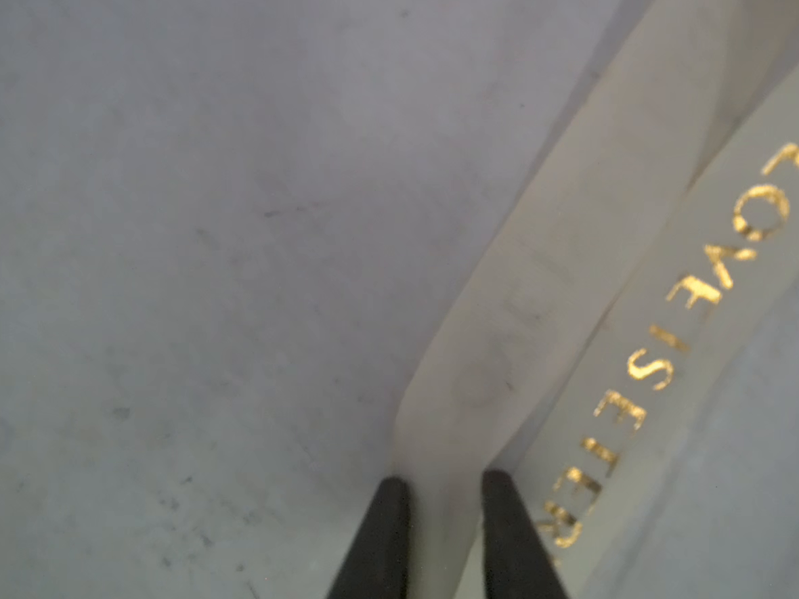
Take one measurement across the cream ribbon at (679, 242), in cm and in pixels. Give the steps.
Actual size ≈ 5.1 cm
Opposite edges: (552, 150), (769, 307)
Size in the image = √((769 - 552)² + (307 - 150)²) = 268 px
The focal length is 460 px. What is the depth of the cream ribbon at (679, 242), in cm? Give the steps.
Distance = focal length × actual size / size in the image = 460 × 5.1 / 268 = 8.8 cm
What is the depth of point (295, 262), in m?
0.090
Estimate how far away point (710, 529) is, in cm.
9.6
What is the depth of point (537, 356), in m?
0.087
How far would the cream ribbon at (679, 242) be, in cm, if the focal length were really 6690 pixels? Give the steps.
Distance = focal length × actual size / size in the image = 6690 × 5.1 / 268 = 127.3 cm
